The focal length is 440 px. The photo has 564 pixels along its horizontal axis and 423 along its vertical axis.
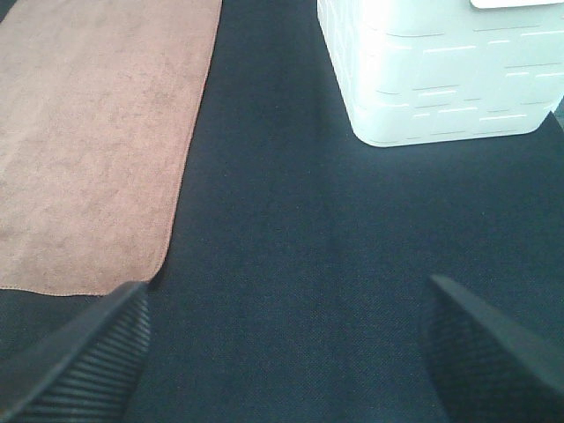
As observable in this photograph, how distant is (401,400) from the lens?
0.33m

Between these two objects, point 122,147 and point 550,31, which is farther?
point 122,147

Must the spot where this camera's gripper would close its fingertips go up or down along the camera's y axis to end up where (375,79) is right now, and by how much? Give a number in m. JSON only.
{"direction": "up", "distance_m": 0.140}

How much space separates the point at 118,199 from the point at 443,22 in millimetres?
344

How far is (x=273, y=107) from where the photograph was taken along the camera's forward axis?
0.54m

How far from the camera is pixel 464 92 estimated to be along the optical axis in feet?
1.41

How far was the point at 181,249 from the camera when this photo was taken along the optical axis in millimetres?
415

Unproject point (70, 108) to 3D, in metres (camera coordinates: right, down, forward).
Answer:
(-0.258, -0.107, 0.543)

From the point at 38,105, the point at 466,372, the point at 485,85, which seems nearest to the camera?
the point at 466,372

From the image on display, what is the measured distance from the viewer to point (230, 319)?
371 millimetres

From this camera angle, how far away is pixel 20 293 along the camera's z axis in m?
0.39

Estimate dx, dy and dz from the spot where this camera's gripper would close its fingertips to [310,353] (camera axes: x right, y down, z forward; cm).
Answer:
(2.2, 9.4, 23.2)

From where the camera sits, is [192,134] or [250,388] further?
[192,134]

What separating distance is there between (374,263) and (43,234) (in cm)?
31.5

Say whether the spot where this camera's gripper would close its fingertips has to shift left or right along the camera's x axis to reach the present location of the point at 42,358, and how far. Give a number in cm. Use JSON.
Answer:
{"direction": "left", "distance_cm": 4.3}

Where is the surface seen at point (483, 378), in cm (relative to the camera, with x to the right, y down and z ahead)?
(4.0, 3.6, 8.9)

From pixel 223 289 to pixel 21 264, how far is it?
18.7cm

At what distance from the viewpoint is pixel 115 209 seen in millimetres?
446

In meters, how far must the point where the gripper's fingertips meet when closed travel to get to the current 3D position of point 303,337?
0.26

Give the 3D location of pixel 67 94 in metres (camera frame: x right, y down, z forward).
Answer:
(-0.270, -0.128, 0.560)

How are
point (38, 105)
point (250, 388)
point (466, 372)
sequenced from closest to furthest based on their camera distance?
point (466, 372) < point (250, 388) < point (38, 105)

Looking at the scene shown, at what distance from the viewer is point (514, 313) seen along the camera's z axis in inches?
14.57

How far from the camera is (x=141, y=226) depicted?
433mm

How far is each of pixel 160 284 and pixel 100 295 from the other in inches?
2.02

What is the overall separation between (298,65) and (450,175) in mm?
254

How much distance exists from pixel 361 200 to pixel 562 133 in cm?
25.3

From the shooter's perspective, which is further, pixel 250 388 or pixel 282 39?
pixel 282 39
